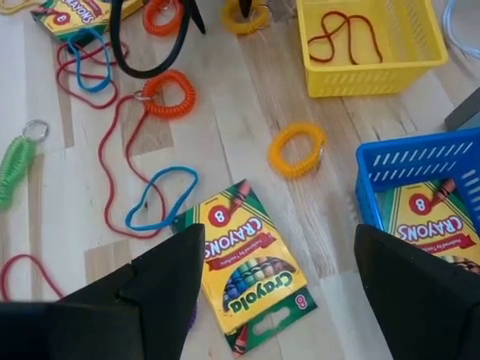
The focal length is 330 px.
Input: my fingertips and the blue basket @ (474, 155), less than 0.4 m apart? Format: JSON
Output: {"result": true}
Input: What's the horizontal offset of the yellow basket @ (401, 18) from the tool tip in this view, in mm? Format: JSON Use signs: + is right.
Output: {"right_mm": 139}
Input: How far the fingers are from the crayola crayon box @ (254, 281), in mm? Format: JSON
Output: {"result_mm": 145}
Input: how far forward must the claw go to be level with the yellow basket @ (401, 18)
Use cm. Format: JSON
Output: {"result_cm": 25.7}
